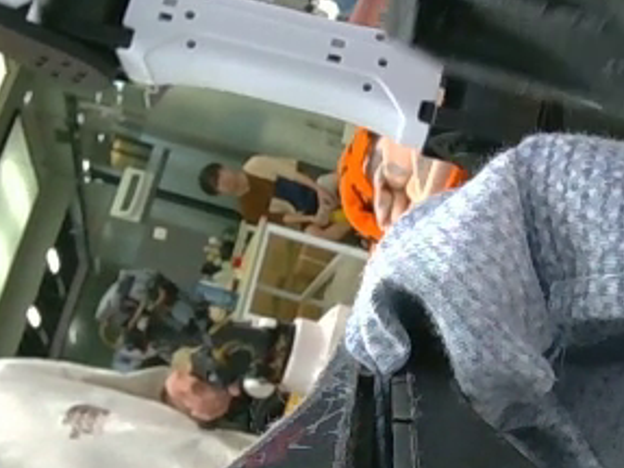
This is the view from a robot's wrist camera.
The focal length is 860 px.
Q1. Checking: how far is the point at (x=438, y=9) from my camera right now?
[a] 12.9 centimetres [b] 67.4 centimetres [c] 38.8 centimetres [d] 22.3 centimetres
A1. [d]

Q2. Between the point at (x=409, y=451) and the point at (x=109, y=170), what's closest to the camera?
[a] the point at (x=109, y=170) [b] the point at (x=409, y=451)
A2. [b]

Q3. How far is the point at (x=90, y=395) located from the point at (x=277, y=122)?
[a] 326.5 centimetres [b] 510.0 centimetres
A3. [a]

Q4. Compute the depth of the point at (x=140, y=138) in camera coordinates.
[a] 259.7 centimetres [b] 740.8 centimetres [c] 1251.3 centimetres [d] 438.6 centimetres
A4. [d]

